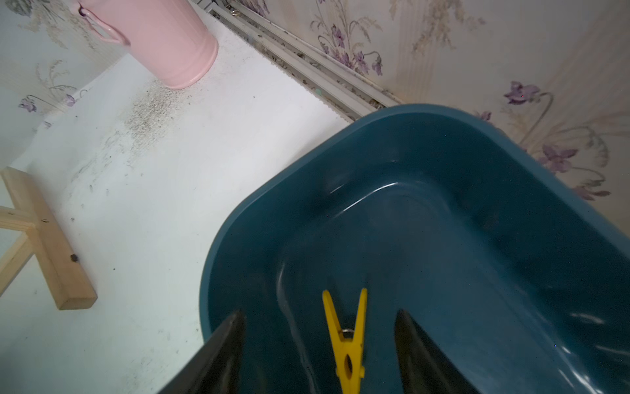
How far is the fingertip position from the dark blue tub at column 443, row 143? 0.111 metres
